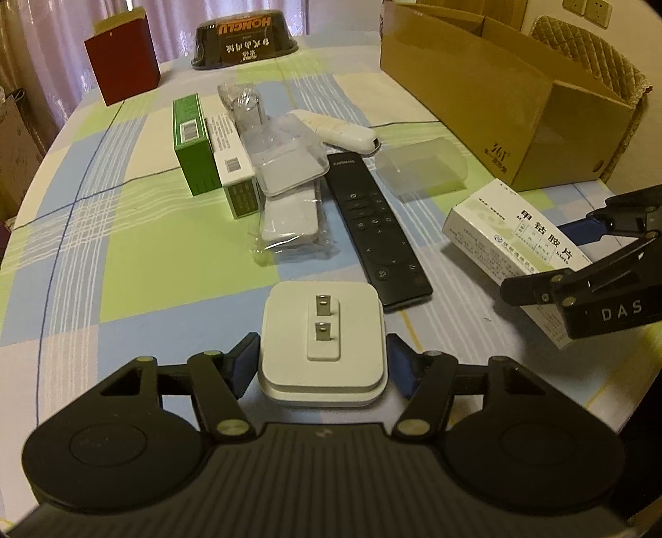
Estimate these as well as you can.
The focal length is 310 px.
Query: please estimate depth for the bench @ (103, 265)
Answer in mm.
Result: 216 millimetres.
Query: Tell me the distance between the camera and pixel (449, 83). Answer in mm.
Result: 293 millimetres.
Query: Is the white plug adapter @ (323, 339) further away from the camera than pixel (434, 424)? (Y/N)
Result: Y.
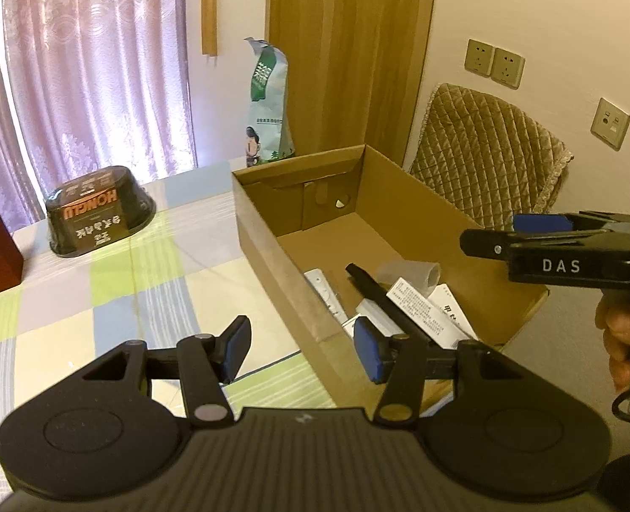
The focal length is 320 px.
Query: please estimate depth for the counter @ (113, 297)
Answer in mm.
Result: 367 millimetres.
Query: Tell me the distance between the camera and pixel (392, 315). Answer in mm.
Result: 340 millimetres.
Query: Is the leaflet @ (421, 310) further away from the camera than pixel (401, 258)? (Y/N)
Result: N.
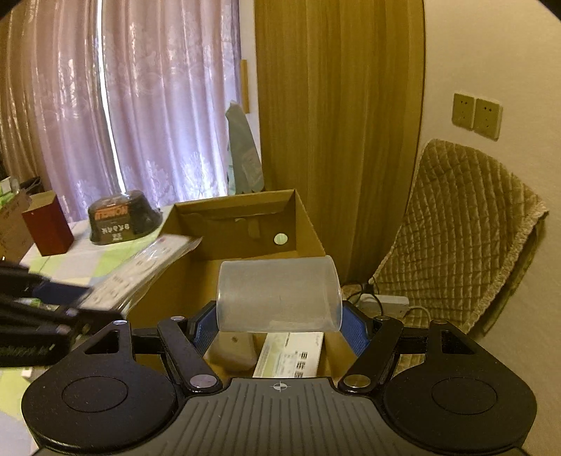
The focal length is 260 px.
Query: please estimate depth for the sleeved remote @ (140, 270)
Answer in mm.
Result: 180 millimetres.
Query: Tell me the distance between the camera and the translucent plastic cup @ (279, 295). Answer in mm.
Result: 131 millimetres.
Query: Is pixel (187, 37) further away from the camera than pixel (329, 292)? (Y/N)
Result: Y.
